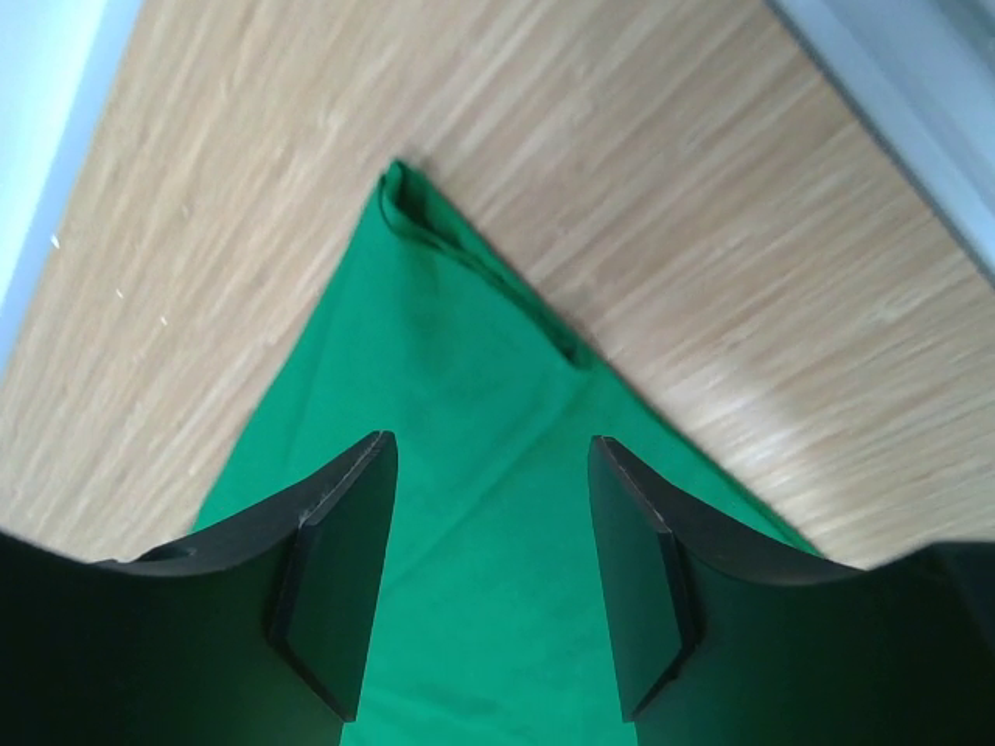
How far do I shift left or right to line up with the green fabric at [426, 345]?

left by 2.7 centimetres

In the direction the gripper is pointing, how far off is the green fabric at [426, 345]?

about 8.5 centimetres

